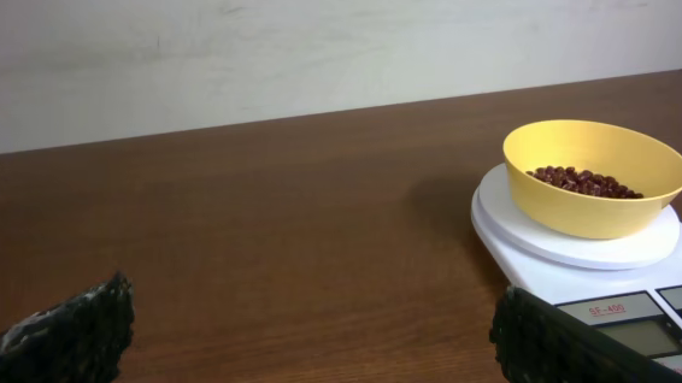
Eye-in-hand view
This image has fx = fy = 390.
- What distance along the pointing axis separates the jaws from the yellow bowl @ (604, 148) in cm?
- approximately 23.8 cm
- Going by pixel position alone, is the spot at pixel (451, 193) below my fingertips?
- no
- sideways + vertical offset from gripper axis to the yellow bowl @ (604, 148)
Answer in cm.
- right by 24.6 cm / down by 6.1 cm
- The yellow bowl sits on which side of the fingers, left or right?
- right
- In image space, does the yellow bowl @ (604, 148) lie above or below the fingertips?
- above
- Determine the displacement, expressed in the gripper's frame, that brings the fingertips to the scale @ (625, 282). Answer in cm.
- right by 21.1 cm / down by 11.7 cm / forward by 13.4 cm
